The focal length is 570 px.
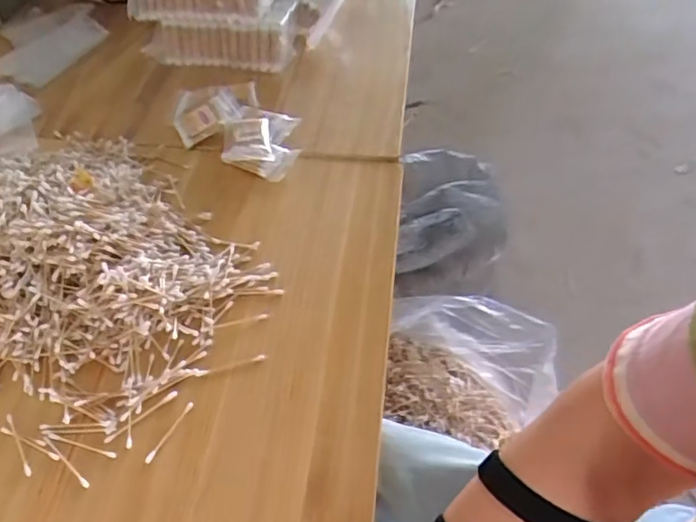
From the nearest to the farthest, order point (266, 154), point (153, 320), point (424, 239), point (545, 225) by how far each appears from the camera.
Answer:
point (153, 320) → point (266, 154) → point (424, 239) → point (545, 225)

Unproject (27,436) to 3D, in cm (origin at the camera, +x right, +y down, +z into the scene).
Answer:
(-31.5, 17.2, 49.8)

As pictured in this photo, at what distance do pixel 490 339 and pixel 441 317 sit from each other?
0.097 metres

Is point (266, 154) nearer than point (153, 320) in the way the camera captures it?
No

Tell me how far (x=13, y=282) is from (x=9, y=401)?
0.140m

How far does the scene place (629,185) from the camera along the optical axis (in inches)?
63.18

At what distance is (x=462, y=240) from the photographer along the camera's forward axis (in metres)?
1.319

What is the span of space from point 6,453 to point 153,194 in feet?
1.279

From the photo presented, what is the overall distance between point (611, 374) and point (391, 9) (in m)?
1.138

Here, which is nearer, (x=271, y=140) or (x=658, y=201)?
(x=271, y=140)

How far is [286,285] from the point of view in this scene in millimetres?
681

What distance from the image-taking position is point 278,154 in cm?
83.7

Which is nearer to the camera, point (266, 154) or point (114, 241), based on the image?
point (114, 241)

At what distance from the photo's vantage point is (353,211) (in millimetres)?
794

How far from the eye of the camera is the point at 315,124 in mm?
902

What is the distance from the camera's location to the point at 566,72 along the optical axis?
1942mm

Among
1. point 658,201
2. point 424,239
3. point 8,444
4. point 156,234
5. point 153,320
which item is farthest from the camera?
point 658,201

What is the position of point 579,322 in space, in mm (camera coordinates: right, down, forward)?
(485, 145, 1366)

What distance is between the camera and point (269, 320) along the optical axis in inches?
25.20

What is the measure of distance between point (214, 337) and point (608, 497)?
1.328 feet

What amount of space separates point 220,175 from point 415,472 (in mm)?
497

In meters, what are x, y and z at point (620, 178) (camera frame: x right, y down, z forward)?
(0.638, -0.182, 1.614)

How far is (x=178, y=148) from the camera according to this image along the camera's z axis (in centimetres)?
85.9
